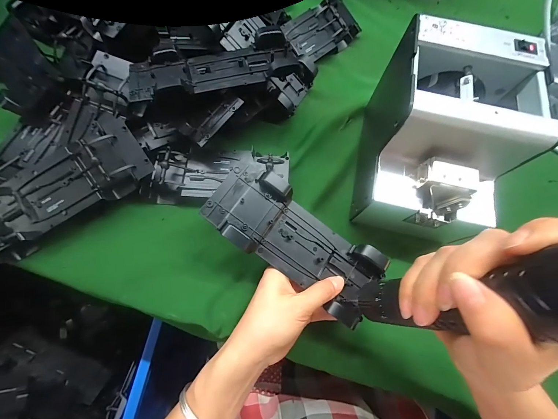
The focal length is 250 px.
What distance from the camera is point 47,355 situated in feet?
1.59

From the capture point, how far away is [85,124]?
30.4cm

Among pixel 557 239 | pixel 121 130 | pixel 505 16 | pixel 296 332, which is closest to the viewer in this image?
pixel 557 239

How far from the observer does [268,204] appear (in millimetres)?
260

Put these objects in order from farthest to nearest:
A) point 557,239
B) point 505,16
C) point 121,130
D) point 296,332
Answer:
point 505,16
point 121,130
point 296,332
point 557,239

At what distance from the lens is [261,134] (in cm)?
36.4

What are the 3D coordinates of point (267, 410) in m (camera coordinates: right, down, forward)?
(-0.016, 0.272, 0.345)

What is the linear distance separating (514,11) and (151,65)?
2.118 ft

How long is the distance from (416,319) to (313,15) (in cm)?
44.6

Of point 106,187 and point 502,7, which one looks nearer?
point 106,187

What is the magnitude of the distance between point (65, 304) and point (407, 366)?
617 millimetres

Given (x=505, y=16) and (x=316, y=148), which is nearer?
(x=316, y=148)

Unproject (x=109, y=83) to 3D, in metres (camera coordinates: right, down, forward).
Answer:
(-0.207, -0.154, 0.312)

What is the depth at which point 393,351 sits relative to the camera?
0.915 feet

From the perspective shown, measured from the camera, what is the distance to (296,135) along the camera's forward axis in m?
0.36

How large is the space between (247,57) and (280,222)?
0.21m

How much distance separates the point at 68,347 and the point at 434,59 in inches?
29.79

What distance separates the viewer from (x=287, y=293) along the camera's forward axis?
0.808 feet

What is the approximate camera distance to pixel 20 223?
0.914 feet

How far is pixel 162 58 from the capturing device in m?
0.30

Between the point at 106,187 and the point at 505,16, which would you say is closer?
the point at 106,187

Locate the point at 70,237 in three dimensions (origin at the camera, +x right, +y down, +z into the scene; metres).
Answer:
(-0.250, 0.034, 0.306)

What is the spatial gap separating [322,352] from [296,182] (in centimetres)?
20.4
